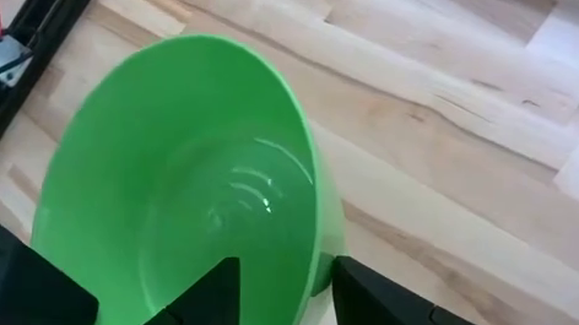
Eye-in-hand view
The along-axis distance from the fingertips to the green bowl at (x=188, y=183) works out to 69mm.
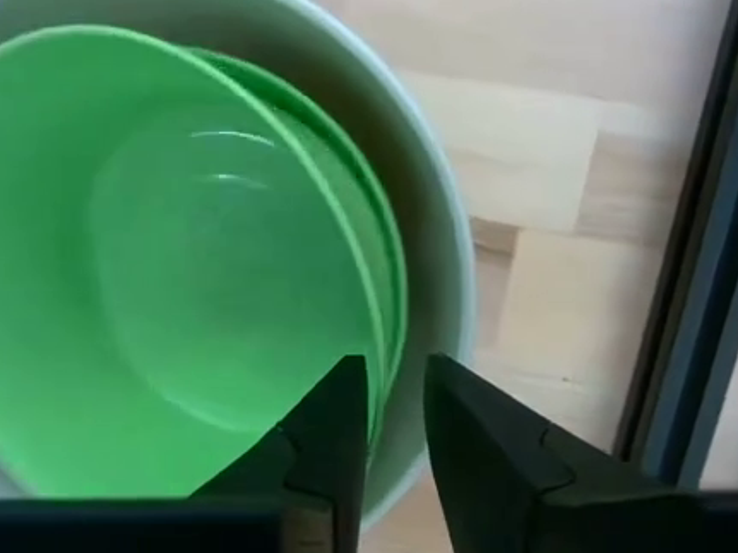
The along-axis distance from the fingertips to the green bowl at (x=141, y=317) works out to 59mm.
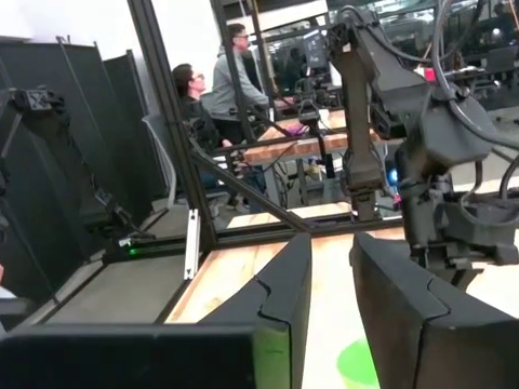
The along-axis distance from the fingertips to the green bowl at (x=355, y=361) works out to 241mm.
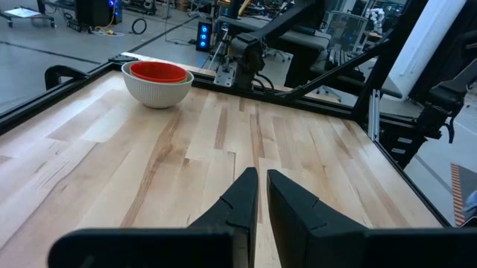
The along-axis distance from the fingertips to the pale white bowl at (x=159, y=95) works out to 387mm.
